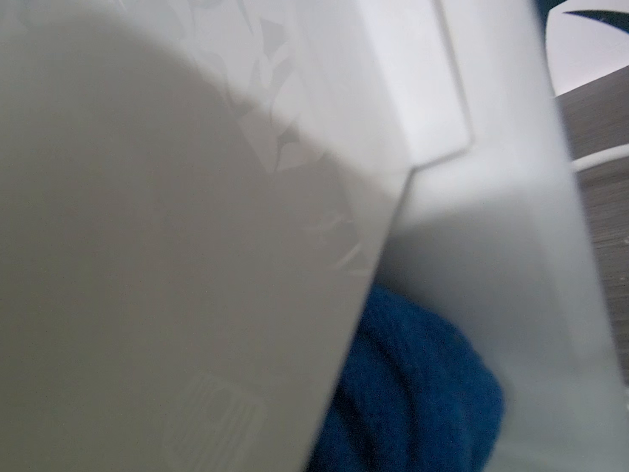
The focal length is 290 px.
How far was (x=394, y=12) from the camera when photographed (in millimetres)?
73

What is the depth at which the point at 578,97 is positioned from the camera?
1.044 ft

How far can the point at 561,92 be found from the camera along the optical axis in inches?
13.90

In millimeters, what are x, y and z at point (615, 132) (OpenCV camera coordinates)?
(233, -76, 257)

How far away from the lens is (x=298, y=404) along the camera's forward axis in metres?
0.065

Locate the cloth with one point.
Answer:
(417, 383)

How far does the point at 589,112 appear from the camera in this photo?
0.291 metres

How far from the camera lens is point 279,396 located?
0.205 feet

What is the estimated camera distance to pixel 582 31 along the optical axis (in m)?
0.326

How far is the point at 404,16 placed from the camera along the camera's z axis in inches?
2.85

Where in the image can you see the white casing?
(109,250)

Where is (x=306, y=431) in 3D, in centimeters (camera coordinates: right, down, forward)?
(-0.2, 4.2, 6.4)

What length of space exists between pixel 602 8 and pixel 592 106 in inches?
3.84
